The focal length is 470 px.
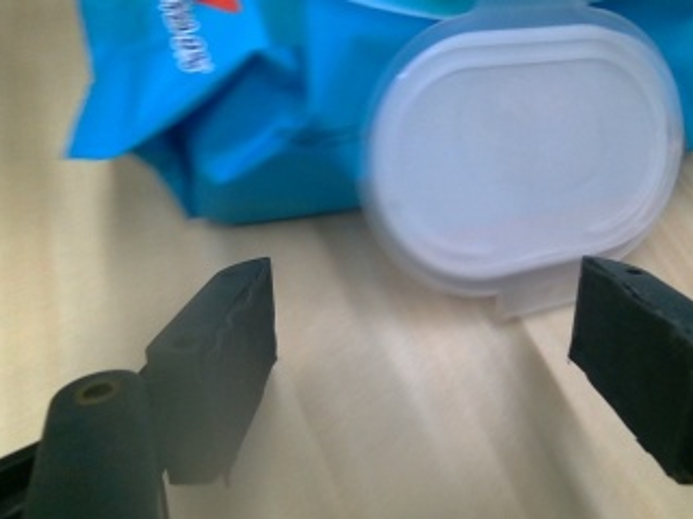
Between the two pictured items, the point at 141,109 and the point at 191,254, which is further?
the point at 191,254

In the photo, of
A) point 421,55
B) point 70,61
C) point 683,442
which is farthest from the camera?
point 70,61

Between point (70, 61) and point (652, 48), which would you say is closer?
point (652, 48)

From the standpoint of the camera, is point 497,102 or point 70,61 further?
point 70,61

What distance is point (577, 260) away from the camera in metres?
0.122

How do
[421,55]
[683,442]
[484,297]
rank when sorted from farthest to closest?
[484,297]
[421,55]
[683,442]

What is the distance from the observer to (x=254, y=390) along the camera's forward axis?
3.28 inches

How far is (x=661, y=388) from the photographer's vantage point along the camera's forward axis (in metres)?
0.067

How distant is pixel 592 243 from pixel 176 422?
10.8 cm

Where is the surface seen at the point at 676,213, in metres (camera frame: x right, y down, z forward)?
(0.099, -0.014, 0.134)

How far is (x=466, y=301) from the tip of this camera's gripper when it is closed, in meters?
0.019

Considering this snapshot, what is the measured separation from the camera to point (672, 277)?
0.123 metres

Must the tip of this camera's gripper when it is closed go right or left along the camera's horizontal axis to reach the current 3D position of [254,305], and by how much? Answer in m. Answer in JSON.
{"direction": "left", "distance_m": 0.033}

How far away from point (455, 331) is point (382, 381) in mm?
23

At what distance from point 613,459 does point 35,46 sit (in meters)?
0.228

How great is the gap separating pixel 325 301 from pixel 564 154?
0.233 feet

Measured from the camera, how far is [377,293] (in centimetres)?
12.5

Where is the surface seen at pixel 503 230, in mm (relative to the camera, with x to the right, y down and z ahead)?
(39, -7, 115)

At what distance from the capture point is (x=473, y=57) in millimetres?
102

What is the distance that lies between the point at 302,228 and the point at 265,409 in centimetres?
5.1

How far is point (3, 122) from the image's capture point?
0.532 feet

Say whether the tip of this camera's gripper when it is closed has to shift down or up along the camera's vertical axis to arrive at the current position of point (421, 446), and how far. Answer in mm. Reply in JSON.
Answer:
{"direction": "down", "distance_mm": 36}

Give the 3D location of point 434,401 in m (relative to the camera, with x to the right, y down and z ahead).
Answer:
(0.021, 0.034, 0.111)

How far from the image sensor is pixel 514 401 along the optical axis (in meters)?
0.110

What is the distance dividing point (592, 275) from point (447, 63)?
0.180 feet

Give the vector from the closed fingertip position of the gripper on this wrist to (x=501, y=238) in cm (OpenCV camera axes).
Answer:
(2.1, -1.2, 0.4)

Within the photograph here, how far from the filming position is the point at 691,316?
2.61 inches
